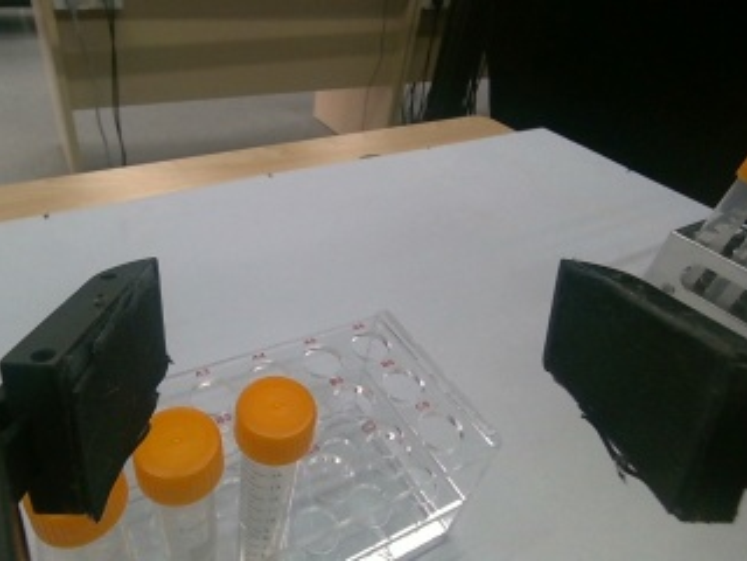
1. I need the width of the orange cap at (276, 407). (Unit: inches)
0.8 inches.
2. what is distance between the orange-capped tube at (178, 461) and the orange cap at (276, 407)
(Unit: inches)
1.1 inches.
